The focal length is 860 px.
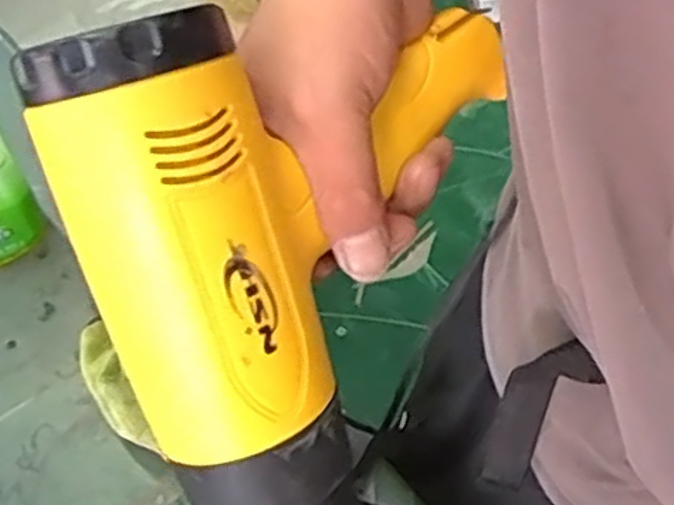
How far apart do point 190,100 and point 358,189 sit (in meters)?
0.069

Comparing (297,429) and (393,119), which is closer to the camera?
(297,429)

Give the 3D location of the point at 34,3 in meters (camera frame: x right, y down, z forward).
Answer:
(-0.600, -0.503, 1.776)

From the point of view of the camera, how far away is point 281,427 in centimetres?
30.8

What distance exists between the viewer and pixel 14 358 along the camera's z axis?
753 mm

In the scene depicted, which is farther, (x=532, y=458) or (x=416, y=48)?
(x=532, y=458)

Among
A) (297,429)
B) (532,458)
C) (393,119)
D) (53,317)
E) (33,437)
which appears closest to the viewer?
(297,429)

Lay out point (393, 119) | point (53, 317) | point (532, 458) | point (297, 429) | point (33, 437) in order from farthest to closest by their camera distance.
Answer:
point (53, 317) > point (33, 437) > point (532, 458) > point (393, 119) > point (297, 429)

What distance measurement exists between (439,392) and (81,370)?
29.1 cm

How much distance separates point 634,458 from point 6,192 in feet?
2.021

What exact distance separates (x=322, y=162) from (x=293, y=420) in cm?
9.2

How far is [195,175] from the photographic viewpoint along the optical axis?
0.278 meters

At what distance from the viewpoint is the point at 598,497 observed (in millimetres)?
420

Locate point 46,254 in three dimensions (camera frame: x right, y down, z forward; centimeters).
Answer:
(-26.0, 0.0, 81.3)

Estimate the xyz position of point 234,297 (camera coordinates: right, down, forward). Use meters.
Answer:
(-0.033, 0.014, 0.290)

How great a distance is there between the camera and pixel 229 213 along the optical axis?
11.20 inches

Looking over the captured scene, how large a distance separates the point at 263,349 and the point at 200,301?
0.028 m

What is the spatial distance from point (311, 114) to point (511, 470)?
0.895ft

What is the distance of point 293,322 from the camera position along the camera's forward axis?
0.306 meters

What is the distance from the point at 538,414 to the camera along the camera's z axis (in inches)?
17.51

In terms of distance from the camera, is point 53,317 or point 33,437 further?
point 53,317

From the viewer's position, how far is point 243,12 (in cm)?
155.2

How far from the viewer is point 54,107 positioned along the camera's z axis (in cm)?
27.7
